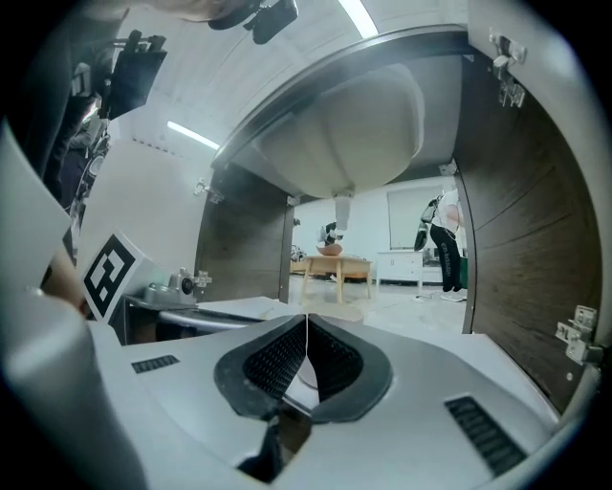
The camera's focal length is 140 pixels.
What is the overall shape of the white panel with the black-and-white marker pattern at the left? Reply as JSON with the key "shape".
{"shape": "square"}
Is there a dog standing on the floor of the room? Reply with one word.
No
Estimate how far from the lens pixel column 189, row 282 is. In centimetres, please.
12.8 cm
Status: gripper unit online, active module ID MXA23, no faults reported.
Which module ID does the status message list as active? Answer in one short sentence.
The active module ID is MXA23.
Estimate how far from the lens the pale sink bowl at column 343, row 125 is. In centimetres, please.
25.1 cm
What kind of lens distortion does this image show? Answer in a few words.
Strong fisheye distortion
